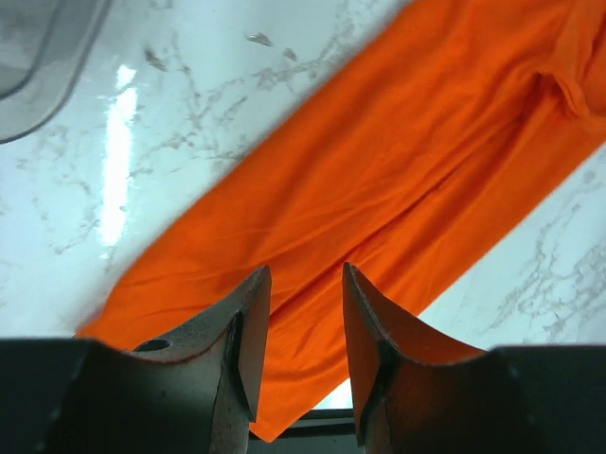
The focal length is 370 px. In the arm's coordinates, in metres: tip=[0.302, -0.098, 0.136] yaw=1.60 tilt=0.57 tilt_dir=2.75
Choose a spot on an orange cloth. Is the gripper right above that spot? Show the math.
Orange cloth: pixel (440, 136)
Going straight down, the gripper lands at: (262, 196)
Gap right in the picture ≈ 0.138 m
Gap up in the picture ≈ 0.036 m
Picture right, in the arm's axes = (cos(yaw), sin(yaw)) = (cos(1.60), sin(1.60)) = (-0.029, 1.000)
Picture up, in the arm's axes = (-sin(yaw), cos(yaw)) = (-1.000, -0.029)
Move = gap right · picture right + gap up · picture up = 0.138 · (-0.029, 1.000) + 0.036 · (-1.000, -0.029) = (-0.040, 0.137) m
Target = tip + move = (0.302, -0.098) + (-0.040, 0.137) = (0.262, 0.039) m
Length of the move = √((-0.040)² + 0.137²) = 0.143 m
Lined up (within 0.02 m)? 0.143 ≥ 0.02, so no
